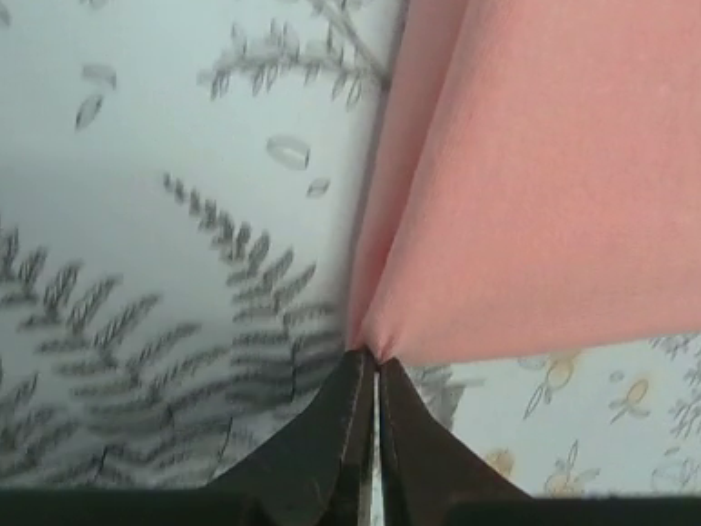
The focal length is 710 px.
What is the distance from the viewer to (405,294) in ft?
0.47

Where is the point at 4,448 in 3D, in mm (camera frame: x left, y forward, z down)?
(59, 123, 32)

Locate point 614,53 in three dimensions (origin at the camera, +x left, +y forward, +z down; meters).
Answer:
(-0.053, 0.143, -0.042)

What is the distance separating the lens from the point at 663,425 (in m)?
0.23

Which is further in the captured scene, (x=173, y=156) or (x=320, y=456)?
(x=173, y=156)

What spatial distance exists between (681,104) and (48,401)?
0.473ft

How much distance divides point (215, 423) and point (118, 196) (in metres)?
0.05

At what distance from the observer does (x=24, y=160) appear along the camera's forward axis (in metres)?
0.11

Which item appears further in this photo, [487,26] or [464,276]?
[464,276]

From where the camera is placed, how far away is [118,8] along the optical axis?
4.14 inches

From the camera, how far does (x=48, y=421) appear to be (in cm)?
12.5

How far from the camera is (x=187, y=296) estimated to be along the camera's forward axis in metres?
0.13

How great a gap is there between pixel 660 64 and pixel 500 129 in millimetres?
43

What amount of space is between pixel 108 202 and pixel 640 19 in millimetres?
108

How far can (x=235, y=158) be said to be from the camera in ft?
0.40

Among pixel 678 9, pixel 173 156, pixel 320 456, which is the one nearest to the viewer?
pixel 320 456

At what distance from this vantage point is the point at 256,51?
11.7 centimetres

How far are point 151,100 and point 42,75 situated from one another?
0.052 feet

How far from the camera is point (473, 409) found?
178 millimetres

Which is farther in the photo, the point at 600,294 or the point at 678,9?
the point at 600,294

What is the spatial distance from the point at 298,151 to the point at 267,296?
0.03 m

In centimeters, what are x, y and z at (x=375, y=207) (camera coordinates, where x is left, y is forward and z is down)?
(-0.5, 13.6, -1.0)

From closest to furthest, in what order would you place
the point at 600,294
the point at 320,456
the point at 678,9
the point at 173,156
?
the point at 320,456 < the point at 173,156 < the point at 678,9 < the point at 600,294
